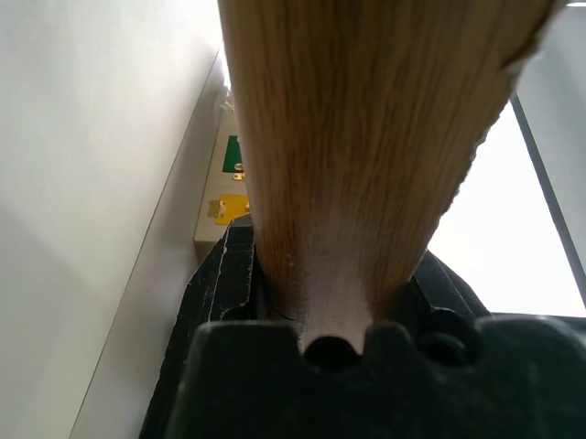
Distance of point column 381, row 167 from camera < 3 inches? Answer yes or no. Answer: Yes
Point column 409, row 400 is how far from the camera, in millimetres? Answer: Its depth is about 49 millimetres.
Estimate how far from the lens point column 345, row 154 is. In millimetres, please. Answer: It's roughly 61 millimetres from the lens.
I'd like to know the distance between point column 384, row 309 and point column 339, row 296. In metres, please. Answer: That's roughly 0.011 metres.
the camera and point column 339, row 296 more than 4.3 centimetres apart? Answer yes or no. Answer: Yes
